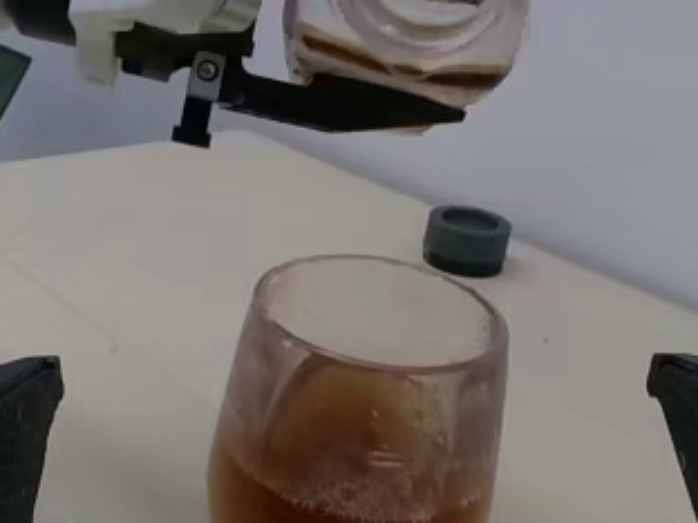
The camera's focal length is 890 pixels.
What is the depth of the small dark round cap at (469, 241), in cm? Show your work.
Actual span ≈ 5.9 cm
Edge pixels: (425, 233), (506, 249)
Span in the image = √((506 − 425)² + (249 − 233)²) = 83 px
Distance from the camera = focal length × actual span ÷ span in the image = 890 × 5.9 ÷ 83 = 63.3 cm
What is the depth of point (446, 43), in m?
0.19
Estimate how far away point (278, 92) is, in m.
0.23
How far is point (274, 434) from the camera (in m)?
0.19
